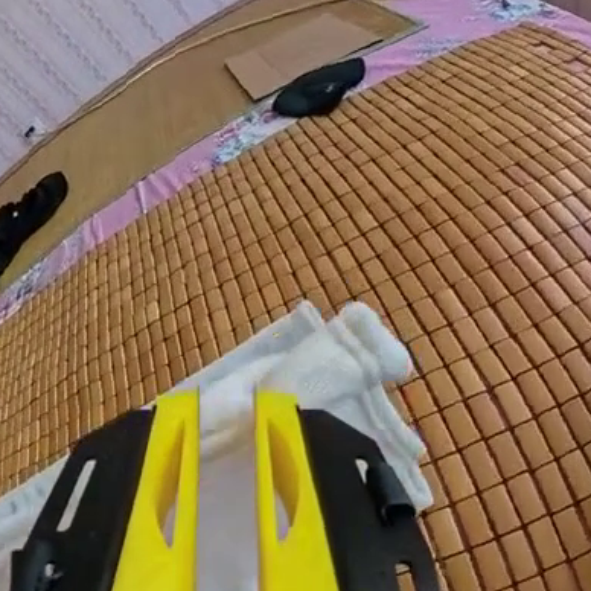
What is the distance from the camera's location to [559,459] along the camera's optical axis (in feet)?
0.93

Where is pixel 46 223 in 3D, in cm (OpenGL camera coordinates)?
(-58.4, 19.9, -92.1)

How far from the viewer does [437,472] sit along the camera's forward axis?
0.31 m

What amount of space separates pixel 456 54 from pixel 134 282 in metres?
0.64

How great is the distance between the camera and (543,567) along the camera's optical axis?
0.24 m

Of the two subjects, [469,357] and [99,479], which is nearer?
[99,479]

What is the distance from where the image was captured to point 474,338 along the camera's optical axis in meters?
0.37

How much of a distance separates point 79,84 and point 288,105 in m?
1.09

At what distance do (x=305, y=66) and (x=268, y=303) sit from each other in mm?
550

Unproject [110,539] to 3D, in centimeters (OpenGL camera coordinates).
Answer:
(-3.3, -4.3, -6.3)

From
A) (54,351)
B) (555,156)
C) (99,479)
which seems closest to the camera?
(99,479)

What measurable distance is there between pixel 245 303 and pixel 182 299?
10.0 centimetres

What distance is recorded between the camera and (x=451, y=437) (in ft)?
1.07

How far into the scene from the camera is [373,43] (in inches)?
30.09

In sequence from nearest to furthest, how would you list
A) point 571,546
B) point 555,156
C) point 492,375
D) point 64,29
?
1. point 571,546
2. point 492,375
3. point 555,156
4. point 64,29

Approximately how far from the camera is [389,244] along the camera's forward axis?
46.8 centimetres

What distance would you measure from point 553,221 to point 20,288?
0.93 meters

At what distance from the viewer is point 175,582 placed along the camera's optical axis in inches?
2.27

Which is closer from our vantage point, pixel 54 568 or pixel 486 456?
pixel 54 568

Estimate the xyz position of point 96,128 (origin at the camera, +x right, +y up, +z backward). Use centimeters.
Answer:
(-55.3, 51.2, -113.9)

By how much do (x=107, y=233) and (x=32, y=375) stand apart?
0.956 feet

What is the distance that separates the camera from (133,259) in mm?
652
